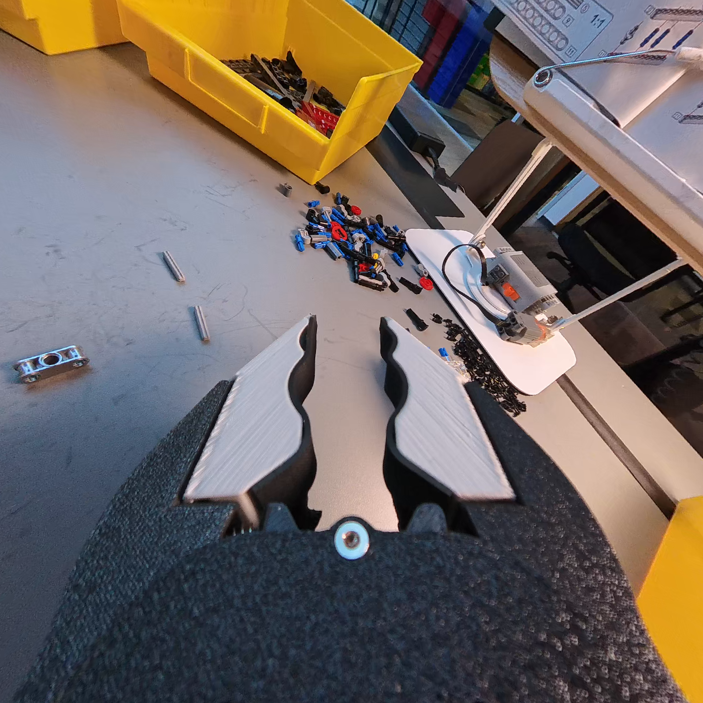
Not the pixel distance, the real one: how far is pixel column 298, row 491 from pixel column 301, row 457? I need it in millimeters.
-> 10 millimeters.
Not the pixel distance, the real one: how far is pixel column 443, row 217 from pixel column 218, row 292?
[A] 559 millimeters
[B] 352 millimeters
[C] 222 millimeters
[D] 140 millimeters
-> [B]
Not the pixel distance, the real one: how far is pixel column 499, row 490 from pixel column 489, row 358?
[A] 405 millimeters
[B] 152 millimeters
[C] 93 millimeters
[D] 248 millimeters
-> [D]
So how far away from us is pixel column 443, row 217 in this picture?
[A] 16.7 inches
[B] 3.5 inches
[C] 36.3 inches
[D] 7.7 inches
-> [A]
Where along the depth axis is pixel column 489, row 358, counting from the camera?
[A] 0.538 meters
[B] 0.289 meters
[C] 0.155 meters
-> [B]
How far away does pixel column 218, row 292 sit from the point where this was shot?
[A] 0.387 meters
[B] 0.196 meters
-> [B]
